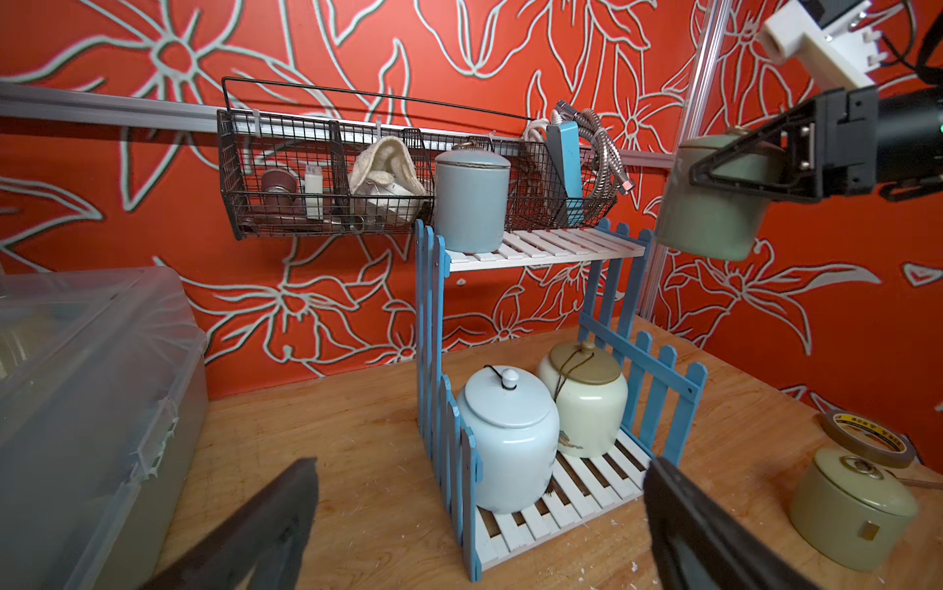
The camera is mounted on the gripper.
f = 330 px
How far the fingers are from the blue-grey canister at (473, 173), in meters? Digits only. 0.263
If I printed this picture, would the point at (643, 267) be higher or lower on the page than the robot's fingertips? higher
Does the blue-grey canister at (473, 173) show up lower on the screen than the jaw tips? no
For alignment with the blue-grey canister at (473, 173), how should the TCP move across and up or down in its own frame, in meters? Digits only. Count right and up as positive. [-0.003, 0.035]
